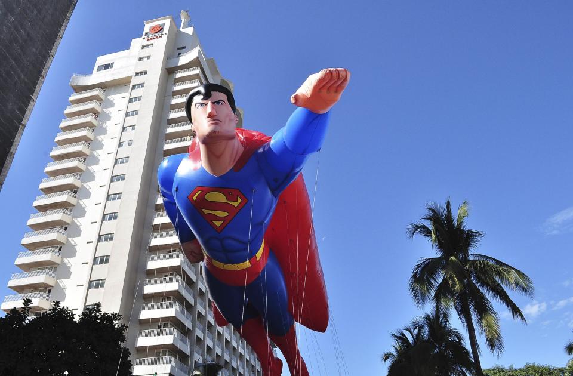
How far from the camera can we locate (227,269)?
1065 cm

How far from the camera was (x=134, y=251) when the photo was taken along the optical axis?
3017 centimetres

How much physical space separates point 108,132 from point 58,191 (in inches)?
238

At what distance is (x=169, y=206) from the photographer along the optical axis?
11602 mm

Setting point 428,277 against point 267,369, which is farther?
point 428,277

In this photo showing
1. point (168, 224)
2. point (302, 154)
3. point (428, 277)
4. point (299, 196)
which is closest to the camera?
point (302, 154)

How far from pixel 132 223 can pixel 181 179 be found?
876 inches

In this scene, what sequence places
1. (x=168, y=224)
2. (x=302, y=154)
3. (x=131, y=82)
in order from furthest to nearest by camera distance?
1. (x=131, y=82)
2. (x=168, y=224)
3. (x=302, y=154)

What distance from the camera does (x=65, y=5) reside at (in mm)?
14805

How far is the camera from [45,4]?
14.0 meters

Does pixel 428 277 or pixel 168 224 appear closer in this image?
pixel 428 277

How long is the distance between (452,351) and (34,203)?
31682 mm

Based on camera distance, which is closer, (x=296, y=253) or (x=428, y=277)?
(x=296, y=253)

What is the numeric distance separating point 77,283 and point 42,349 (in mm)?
20658

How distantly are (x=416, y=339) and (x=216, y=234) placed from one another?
12758 mm

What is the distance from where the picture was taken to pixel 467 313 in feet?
45.9

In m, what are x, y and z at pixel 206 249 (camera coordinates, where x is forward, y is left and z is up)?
(10.36, 1.78, -1.36)

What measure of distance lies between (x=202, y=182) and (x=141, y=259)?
22.6 m

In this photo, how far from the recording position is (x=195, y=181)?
9.97 metres

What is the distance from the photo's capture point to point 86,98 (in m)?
39.9

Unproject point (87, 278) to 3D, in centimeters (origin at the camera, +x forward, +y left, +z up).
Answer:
(2959, 1269, -576)

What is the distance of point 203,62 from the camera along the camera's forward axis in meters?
39.0

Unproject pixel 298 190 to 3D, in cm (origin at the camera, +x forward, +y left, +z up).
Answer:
(1150, -29, -7)
